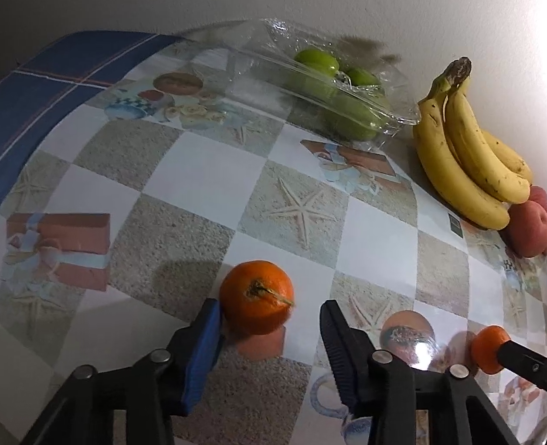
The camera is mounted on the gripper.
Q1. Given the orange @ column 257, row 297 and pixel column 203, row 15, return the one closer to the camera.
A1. orange @ column 257, row 297

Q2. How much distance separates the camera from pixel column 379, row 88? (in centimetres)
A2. 22.8

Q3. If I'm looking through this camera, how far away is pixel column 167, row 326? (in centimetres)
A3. 12.4

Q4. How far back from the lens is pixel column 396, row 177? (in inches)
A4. 9.0

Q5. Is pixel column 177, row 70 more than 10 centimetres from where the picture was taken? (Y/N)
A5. Y

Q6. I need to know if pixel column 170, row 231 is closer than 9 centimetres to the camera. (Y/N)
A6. N

